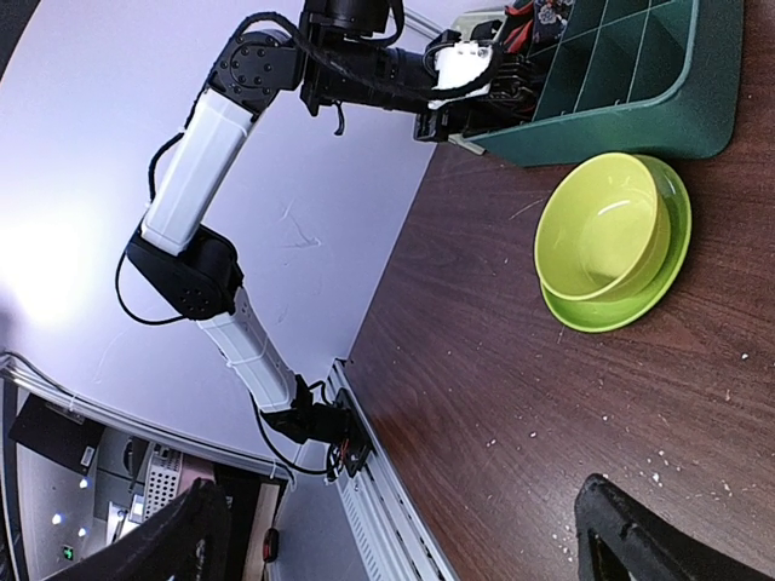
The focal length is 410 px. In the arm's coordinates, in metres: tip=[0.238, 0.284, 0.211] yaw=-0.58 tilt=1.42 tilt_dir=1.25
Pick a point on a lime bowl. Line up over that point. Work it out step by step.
Lime bowl: at (603, 226)
Where the gripper would land: (707, 517)
Error right in the image ≈ 0.033 m (measured in the arm's xy plane; from this camera angle, the point appears left of the landing spot)
Error up in the image ≈ 0.219 m
Image right, in the arm's axes = (cos(yaw), sin(yaw)) = (cos(-0.58), sin(-0.58)) = (0.836, -0.548)
Image up, in the arm's axes = (-sin(yaw), cos(yaw)) = (0.548, 0.836)
Move = error right * image right + error up * image up = 0.033 * (0.836, -0.548) + 0.219 * (0.548, 0.836) = (0.148, 0.165) m
Target = tip + move = (0.238, 0.284) + (0.148, 0.165) = (0.386, 0.449) m
Length of the move = sqrt(0.148^2 + 0.165^2) = 0.222 m
Already lined up (within 0.02 m)? 0.222 >= 0.02, so no
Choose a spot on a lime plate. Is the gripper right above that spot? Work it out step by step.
Lime plate: at (587, 315)
Where the gripper would land: (707, 517)
Error right in the image ≈ -0.011 m
Error up in the image ≈ 0.158 m
Image right, in the arm's axes = (cos(yaw), sin(yaw)) = (cos(-0.58), sin(-0.58)) = (0.836, -0.548)
Image up, in the arm's axes = (-sin(yaw), cos(yaw)) = (0.548, 0.836)
Move = error right * image right + error up * image up = -0.011 * (0.836, -0.548) + 0.158 * (0.548, 0.836) = (0.077, 0.138) m
Target = tip + move = (0.238, 0.284) + (0.077, 0.138) = (0.315, 0.422) m
Length of the move = sqrt(0.077^2 + 0.138^2) = 0.158 m
Lined up (within 0.02 m)? 0.158 >= 0.02, so no
